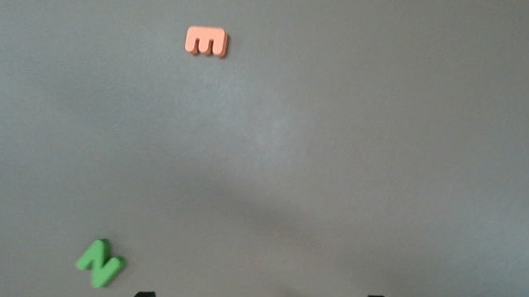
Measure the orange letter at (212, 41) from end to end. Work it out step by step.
Actual size: about 3.4 cm
Endpoints: (186, 39), (227, 43)
Size in the image = sqrt((227 - 186)^2 + (43 - 39)^2) = 41 px
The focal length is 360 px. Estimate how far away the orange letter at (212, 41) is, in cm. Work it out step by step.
Distance from the camera = focal length * actual size / size in the image = 360 * 3.4 / 41 = 29.9 cm
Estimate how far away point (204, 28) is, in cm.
27.9
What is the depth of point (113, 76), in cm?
29.9
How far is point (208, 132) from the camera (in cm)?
28.5
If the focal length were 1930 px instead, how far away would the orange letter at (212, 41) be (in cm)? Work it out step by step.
Distance from the camera = focal length * actual size / size in the image = 1930 * 3.4 / 41 = 160.0 cm
